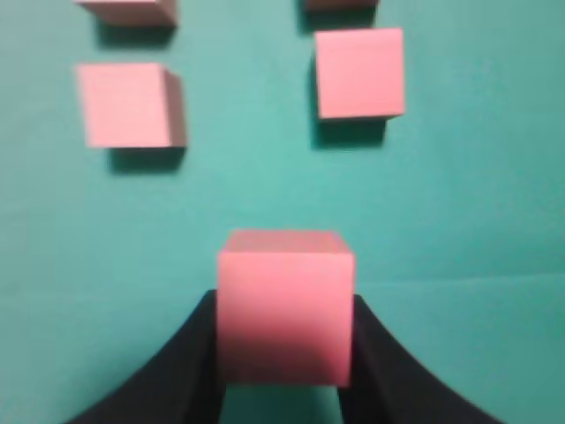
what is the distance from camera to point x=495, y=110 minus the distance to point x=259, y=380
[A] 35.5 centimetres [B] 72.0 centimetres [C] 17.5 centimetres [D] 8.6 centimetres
D

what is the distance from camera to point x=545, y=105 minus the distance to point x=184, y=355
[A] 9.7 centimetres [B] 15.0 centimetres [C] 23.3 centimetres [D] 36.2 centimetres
A

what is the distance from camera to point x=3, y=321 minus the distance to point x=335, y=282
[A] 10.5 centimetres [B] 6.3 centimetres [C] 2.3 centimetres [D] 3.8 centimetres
A

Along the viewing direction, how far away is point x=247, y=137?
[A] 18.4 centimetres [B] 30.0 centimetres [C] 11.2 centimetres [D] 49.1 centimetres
A

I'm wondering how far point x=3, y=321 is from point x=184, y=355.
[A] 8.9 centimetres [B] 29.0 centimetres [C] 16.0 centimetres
C

